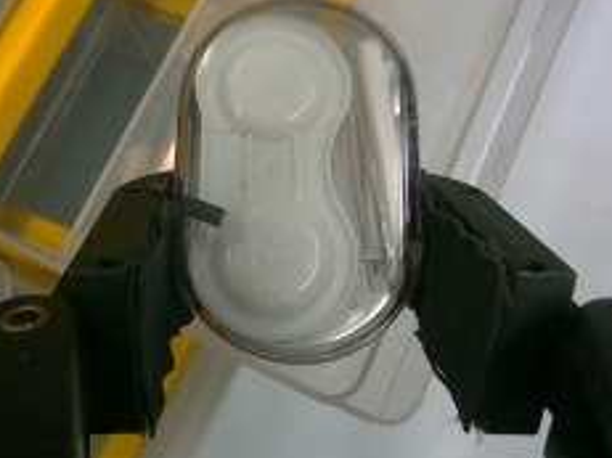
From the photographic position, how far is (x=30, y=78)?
0.125 m

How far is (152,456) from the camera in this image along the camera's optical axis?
290mm

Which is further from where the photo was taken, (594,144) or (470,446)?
(594,144)

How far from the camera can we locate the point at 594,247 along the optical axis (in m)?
0.309

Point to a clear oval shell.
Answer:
(295, 183)

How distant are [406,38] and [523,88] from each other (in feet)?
0.234

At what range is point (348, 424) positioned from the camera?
0.291m

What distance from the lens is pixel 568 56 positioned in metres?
0.336

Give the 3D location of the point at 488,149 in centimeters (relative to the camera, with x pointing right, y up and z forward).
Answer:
(9.8, 4.4, 32.4)

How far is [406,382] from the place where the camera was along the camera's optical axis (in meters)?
0.289

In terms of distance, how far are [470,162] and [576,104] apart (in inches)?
2.63

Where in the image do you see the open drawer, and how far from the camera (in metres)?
[459,54], 0.339 metres

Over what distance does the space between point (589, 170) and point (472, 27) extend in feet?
0.341

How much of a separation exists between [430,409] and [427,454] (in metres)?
0.021

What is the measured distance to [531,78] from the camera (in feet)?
1.094

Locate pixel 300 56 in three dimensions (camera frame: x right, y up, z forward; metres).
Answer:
(-0.001, 0.029, 0.095)

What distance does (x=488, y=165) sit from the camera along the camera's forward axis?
32.2 centimetres
